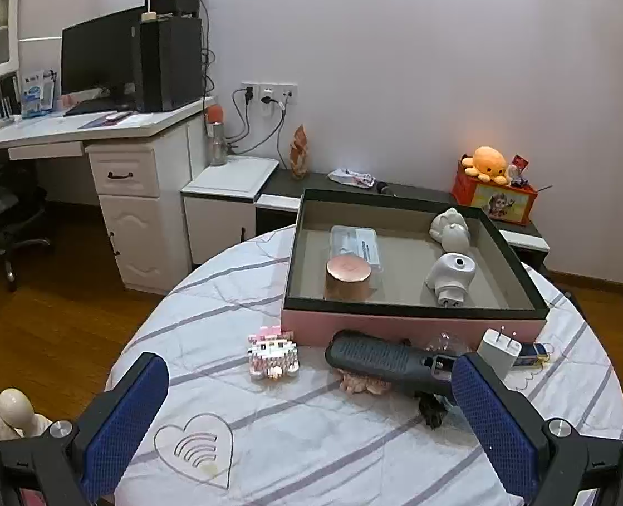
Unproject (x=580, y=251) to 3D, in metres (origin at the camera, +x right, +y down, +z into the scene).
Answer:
(1.505, -0.013, 1.484)

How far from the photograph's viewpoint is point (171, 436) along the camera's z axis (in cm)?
22.7

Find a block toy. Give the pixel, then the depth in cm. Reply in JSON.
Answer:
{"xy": [273, 353], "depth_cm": 28.5}

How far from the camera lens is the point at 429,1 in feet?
3.370

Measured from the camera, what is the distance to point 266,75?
130.4cm

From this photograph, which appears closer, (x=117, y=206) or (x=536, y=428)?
(x=536, y=428)

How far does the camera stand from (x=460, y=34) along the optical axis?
1.078m

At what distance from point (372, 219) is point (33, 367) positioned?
1.335m

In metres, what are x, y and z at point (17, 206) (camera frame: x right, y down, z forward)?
(-1.466, -0.239, 1.232)

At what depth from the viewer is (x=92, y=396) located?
36.19 inches

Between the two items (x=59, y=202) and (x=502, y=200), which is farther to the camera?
(x=59, y=202)

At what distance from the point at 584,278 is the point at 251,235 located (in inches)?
73.99

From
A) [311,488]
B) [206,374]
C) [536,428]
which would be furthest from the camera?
[206,374]

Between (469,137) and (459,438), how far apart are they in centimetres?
137.8

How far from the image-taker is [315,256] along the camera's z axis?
0.441 metres

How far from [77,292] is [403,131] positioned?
5.326 ft

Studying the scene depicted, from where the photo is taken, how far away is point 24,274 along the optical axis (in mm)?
1345

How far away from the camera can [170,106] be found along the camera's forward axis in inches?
43.62
